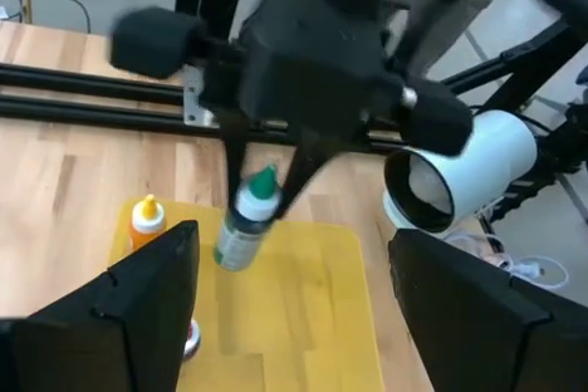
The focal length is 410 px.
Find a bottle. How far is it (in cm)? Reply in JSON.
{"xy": [249, 216], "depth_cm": 25.1}
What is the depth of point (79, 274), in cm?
40.5
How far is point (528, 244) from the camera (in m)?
1.840
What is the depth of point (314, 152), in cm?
22.6
